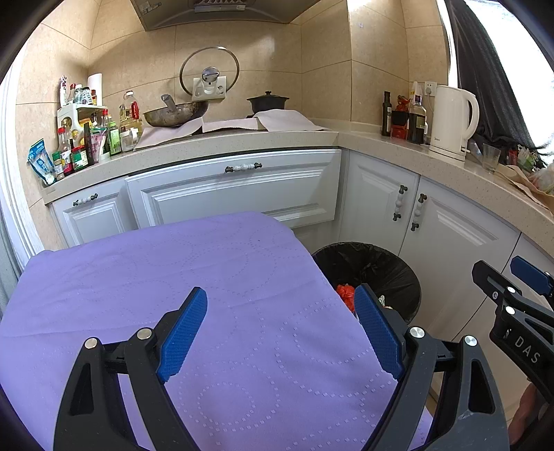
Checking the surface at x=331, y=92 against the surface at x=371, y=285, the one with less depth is the surface at x=371, y=285.
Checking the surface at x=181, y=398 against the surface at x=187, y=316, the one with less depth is the surface at x=187, y=316.
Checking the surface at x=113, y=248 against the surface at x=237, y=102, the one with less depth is the surface at x=113, y=248.
